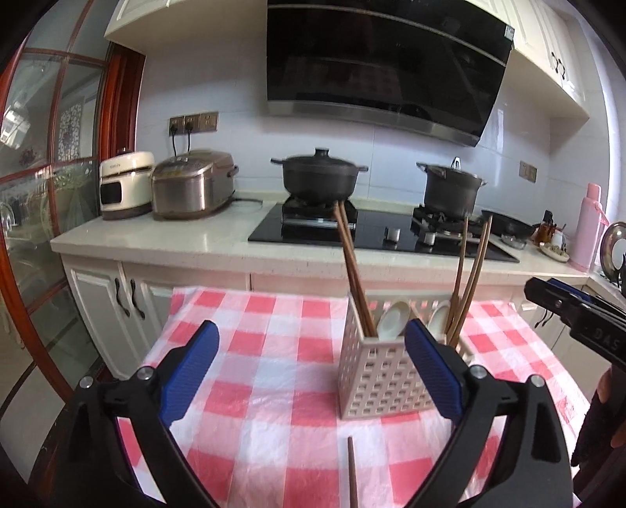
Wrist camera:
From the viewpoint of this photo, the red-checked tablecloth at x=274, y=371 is 0.324 m away.
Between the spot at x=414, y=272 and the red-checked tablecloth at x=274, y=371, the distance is 0.342 m.
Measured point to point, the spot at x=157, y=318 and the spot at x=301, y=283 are 0.447 m apart.
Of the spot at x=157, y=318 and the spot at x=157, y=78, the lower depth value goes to the spot at x=157, y=318.
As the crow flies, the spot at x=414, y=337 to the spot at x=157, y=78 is 1.408 m.
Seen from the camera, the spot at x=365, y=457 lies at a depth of 0.201 m.
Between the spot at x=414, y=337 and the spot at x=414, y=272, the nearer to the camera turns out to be the spot at x=414, y=337.
